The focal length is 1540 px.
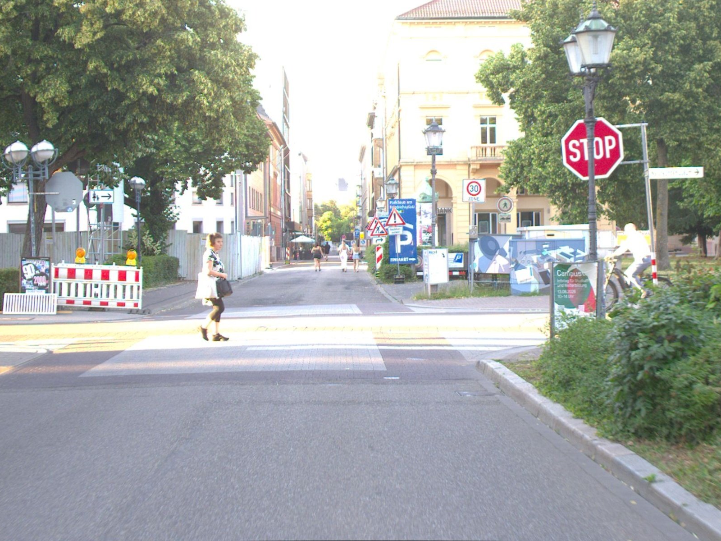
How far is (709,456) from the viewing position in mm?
10281

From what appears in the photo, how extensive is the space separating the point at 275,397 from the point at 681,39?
1372 inches

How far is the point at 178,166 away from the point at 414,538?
5194cm

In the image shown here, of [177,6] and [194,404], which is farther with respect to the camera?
[177,6]

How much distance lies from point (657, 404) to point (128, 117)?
1116 inches

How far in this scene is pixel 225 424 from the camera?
13.5 metres

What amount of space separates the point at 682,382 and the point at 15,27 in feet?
91.1

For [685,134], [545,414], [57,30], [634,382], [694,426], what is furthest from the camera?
[685,134]

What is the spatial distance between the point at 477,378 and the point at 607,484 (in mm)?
8256

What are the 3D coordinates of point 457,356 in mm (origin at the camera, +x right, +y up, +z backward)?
(1349, -1189, -21404)

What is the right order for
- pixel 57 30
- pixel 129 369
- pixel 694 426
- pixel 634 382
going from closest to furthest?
pixel 694 426 < pixel 634 382 < pixel 129 369 < pixel 57 30

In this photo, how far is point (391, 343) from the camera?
77.1 ft

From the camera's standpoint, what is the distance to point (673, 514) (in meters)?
8.72

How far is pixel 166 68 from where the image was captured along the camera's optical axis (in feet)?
121

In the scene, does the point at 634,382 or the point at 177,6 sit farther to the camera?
the point at 177,6

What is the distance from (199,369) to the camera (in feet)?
64.8

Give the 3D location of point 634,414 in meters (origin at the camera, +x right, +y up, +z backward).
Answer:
(2.03, -1.06, -11.43)

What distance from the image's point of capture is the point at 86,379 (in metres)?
18.7

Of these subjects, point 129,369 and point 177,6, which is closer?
point 129,369

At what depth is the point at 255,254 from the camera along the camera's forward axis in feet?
235

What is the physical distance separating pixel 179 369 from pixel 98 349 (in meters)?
4.05

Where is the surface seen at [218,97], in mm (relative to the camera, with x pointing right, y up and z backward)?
(-3351, 4054, -36393)

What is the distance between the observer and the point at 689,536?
26.8 ft
